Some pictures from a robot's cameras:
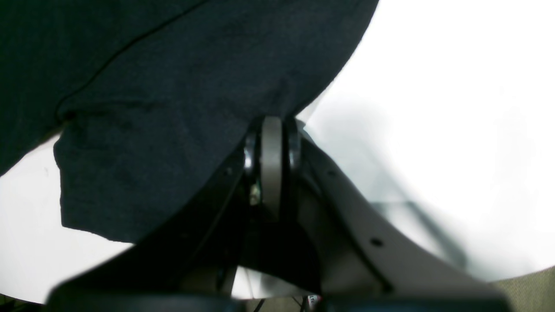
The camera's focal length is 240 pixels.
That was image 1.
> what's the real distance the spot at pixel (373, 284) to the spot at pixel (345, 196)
Around 2.7 cm, point to point.
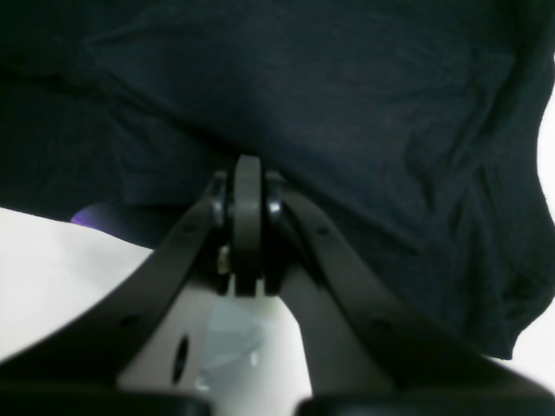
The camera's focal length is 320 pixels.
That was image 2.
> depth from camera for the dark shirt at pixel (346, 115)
I'd estimate 16.5 cm.
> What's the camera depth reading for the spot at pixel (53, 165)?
16.7 cm or so.
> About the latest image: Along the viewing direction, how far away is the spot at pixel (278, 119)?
I'd say 16.1 cm.
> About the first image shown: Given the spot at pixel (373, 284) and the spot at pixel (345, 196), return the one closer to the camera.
The spot at pixel (373, 284), by the look of it.
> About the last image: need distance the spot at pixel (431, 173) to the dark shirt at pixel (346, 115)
It comes to 5.2 cm.
